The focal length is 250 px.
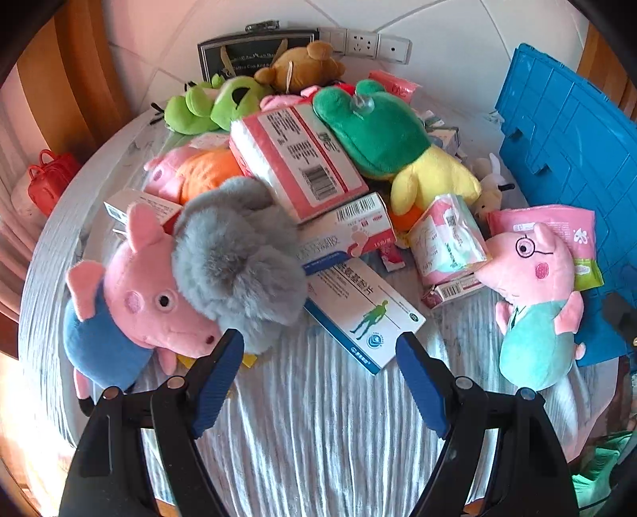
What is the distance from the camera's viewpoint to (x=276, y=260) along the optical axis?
0.485ft

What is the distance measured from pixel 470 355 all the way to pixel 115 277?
32.6cm

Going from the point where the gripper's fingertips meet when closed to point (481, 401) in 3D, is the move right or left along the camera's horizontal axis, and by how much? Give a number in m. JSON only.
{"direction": "right", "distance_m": 0.053}

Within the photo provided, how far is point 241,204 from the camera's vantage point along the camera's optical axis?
0.548ft

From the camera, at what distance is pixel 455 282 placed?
21.6 centimetres

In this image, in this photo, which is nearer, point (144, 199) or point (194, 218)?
point (194, 218)

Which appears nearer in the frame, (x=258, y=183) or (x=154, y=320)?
(x=154, y=320)

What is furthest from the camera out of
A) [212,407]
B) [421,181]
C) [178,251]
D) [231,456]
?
[421,181]

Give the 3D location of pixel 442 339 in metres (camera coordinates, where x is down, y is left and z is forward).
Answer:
(0.070, -0.126, 0.216)

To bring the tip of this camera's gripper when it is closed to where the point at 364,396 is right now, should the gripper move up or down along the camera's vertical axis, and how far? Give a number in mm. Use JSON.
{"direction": "down", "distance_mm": 77}

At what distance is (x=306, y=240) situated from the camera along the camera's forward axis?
187 millimetres

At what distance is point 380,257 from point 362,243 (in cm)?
7.3

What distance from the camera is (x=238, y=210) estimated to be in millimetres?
162

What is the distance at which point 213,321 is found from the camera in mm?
152

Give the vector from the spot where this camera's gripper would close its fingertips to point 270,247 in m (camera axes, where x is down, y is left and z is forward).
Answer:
(-0.049, 0.029, 0.022)

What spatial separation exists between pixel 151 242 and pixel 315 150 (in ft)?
0.496

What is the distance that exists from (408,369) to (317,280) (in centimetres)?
12.9

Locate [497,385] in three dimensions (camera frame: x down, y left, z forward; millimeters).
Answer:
(126, -195, 190)

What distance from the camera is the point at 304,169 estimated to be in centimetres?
18.8

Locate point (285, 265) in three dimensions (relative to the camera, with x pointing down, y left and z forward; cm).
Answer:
(-0.3, 2.0, 15.2)

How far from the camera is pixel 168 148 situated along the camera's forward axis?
1.172 feet

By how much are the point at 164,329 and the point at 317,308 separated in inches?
4.95

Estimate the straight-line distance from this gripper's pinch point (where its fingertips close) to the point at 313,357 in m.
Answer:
0.089

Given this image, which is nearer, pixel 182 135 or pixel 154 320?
pixel 154 320

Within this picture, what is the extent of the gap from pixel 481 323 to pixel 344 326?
0.162 meters

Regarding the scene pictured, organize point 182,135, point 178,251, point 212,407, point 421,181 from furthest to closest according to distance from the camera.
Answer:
point 182,135, point 421,181, point 178,251, point 212,407

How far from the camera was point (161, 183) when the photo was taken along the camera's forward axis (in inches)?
9.10
